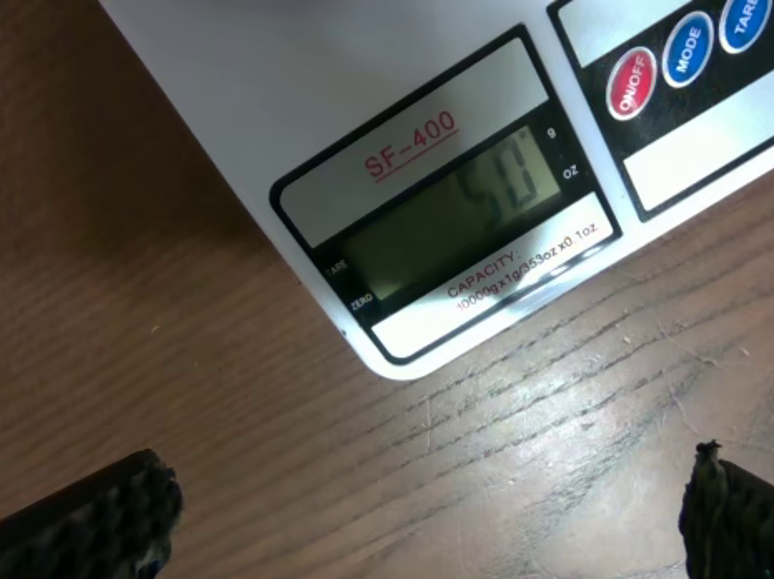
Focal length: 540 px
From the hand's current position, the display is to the right.
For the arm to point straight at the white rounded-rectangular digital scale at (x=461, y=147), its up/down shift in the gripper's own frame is 4.9 centimeters up.
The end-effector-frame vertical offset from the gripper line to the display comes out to 3.5 centimeters up.
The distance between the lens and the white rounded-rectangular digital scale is 12.4 centimeters.
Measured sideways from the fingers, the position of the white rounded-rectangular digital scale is 0.7 centimeters to the right.
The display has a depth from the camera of 13.0 centimeters.
